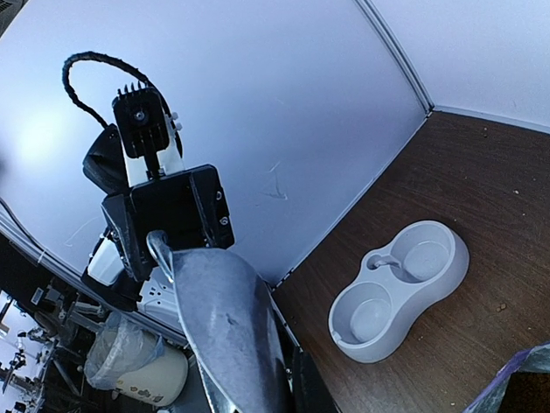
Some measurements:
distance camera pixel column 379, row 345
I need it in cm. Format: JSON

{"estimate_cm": 43.8}

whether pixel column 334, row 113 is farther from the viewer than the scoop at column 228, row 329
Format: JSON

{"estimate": true}

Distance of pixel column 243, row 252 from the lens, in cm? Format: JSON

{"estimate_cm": 76.0}

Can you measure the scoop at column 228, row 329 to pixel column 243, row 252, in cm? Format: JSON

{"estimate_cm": 68.9}

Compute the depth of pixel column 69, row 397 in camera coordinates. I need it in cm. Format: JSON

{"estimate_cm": 221.5}

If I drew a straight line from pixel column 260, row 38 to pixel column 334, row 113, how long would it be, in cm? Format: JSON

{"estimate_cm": 26.4}

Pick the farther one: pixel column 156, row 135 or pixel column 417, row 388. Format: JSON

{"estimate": "pixel column 417, row 388"}

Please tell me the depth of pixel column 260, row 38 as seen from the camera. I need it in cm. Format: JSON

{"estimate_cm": 59.7}

